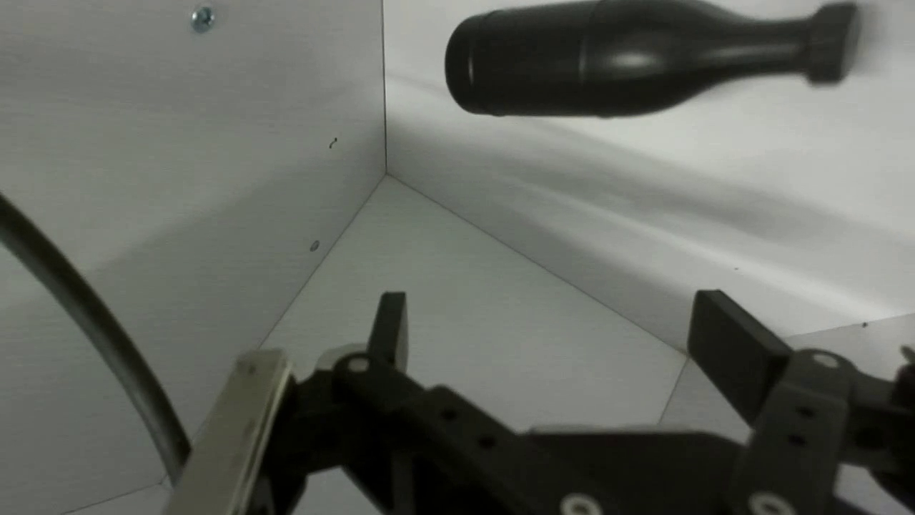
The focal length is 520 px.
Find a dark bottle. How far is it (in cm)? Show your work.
Position in the image: (605, 58)
Opposite edges: (445, 58), (853, 58)
Apparent size = 853 - 445 = 408 px
True size ≈ 12.1 cm
Distance = focal length × true size / apparent size = 520 × 12.1 / 408 = 15.4 cm
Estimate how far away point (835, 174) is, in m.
0.17
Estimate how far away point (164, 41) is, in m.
0.13
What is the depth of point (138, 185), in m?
0.15
